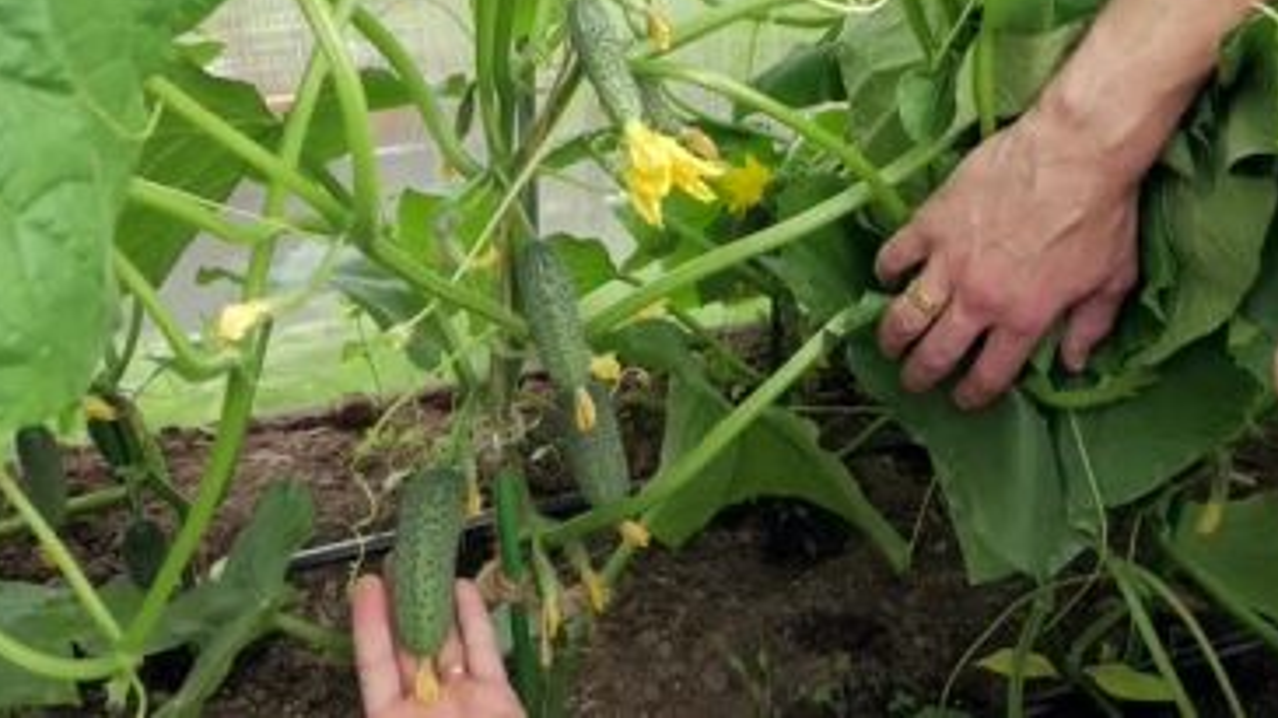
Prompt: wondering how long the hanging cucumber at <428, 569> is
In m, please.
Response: 0.10

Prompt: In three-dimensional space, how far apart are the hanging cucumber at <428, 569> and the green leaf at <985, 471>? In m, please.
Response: 0.29

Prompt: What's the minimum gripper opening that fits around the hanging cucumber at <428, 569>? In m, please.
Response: 0.03

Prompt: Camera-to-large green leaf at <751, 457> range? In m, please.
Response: 1.60

